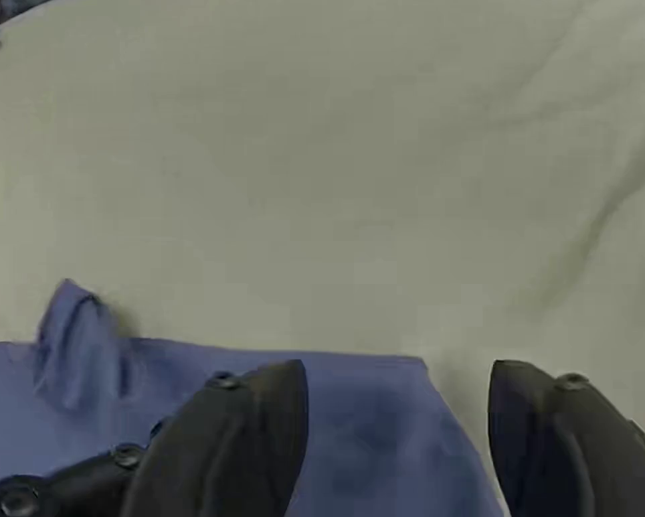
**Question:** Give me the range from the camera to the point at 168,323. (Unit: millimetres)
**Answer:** Roughly 192 mm

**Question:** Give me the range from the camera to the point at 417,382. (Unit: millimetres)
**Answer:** Roughly 143 mm

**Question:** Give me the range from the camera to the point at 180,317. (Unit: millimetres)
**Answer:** Roughly 192 mm

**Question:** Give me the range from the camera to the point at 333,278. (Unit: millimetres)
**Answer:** Roughly 184 mm

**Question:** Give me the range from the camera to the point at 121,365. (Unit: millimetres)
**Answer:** Roughly 163 mm

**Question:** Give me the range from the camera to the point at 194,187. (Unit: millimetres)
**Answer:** Roughly 231 mm

